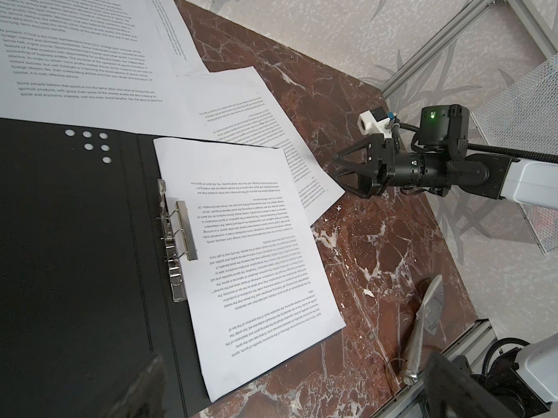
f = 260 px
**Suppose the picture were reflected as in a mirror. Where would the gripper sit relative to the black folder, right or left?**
left

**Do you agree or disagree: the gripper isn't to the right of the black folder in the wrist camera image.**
disagree

